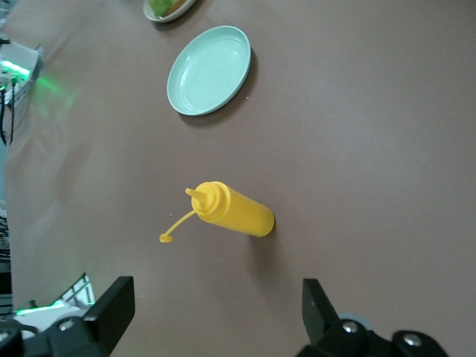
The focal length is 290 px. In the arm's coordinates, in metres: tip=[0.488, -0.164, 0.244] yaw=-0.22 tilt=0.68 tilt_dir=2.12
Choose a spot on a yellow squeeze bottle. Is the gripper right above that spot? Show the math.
Yellow squeeze bottle: at (217, 204)
Spot straight below the gripper: (325, 282)
Gap right in the image ≈ -0.070 m
Gap up in the image ≈ 0.081 m
Image right, in the arm's axes = (cos(yaw), sin(yaw)) = (cos(-0.22), sin(-0.22)) = (0.976, -0.218)
Image up, in the arm's axes = (-sin(yaw), cos(yaw)) = (0.218, 0.976)
Move = gap right · image right + gap up · image up = -0.070 · (0.976, -0.218) + 0.081 · (0.218, 0.976) = (-0.051, 0.094) m
Goal = tip + move = (0.488, -0.164) + (-0.051, 0.094) = (0.437, -0.070) m
Length of the move = √((-0.051)² + 0.094²) = 0.107 m
Lined up (within 0.02 m)? 0.107 ≥ 0.02, so no
